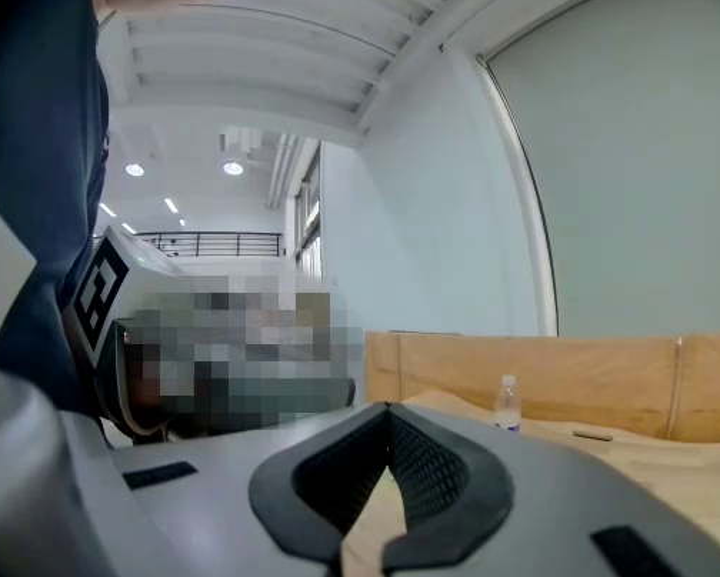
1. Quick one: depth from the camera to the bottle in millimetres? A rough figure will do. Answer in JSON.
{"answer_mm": 386}
